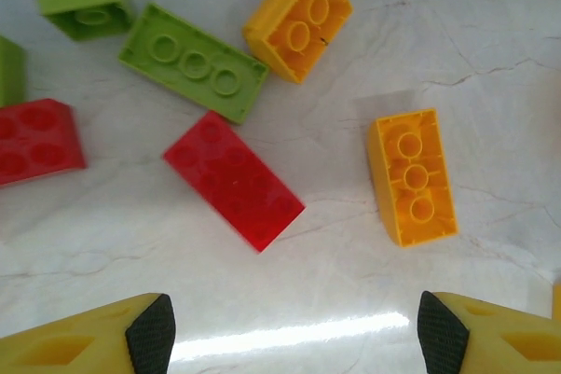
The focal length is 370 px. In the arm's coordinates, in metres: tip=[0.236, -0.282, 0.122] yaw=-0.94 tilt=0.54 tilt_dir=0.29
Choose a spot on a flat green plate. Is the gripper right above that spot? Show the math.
Flat green plate: pixel (194, 62)
Spot straight below the gripper: (257, 252)
Offset right in the picture ≈ -0.031 m
Offset up in the picture ≈ 0.092 m
Picture right, in the arm's axes = (cos(yaw), sin(yaw)) = (cos(-0.94), sin(-0.94)) = (0.590, -0.808)
Picture up, in the arm's axes = (-sin(yaw), cos(yaw)) = (0.808, 0.590)
Move = offset right * picture right + offset up * picture up = -0.031 * (0.590, -0.808) + 0.092 * (0.808, 0.590) = (0.056, 0.079) m
Goal = tip + move = (0.236, -0.282) + (0.056, 0.079) = (0.292, -0.203) m
Length of the move = sqrt(0.056^2 + 0.079^2) = 0.097 m
Lined up (within 0.02 m)? 0.097 >= 0.02, so no
